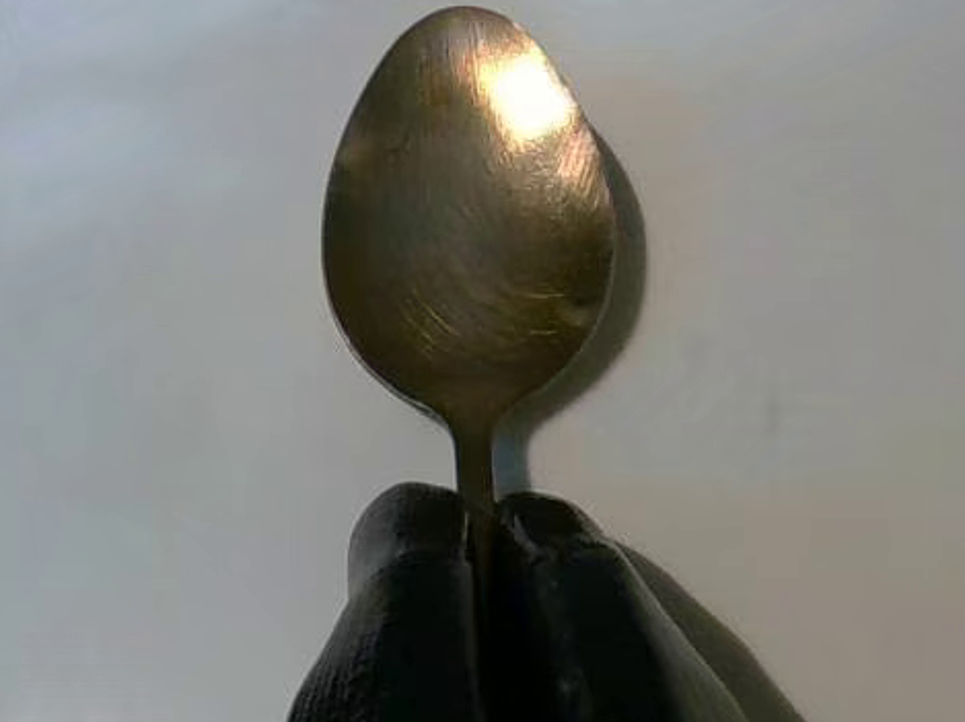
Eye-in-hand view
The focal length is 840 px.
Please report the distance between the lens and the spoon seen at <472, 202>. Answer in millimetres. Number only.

118

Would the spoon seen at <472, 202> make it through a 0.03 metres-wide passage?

No

